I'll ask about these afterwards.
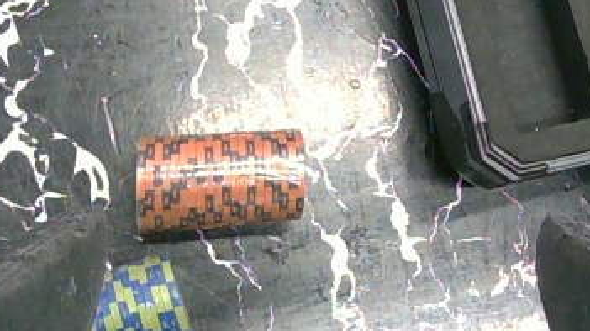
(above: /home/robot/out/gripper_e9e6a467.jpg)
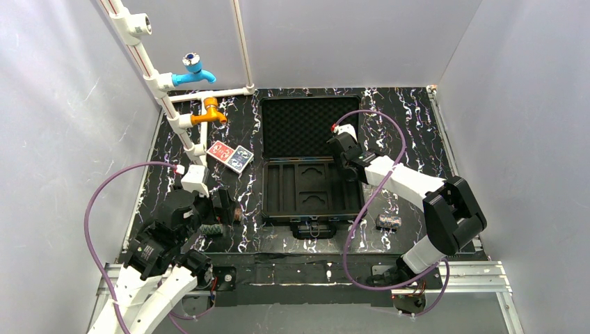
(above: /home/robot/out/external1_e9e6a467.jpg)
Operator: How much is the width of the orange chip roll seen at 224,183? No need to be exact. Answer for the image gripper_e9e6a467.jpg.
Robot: 42 mm.
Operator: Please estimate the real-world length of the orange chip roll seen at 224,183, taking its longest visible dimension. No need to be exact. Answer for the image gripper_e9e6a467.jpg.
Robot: 67 mm.
